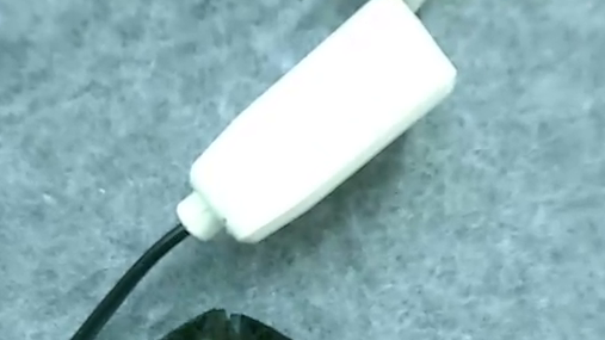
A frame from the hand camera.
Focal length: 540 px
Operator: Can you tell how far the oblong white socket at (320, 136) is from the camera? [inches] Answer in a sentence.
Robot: From the viewpoint of this photo, the oblong white socket at (320, 136) is 3.8 in away.
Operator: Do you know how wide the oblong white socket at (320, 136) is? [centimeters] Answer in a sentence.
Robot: The oblong white socket at (320, 136) is roughly 2.1 cm across.
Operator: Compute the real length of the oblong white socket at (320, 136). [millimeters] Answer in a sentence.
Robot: The length of the oblong white socket at (320, 136) is about 57 mm.
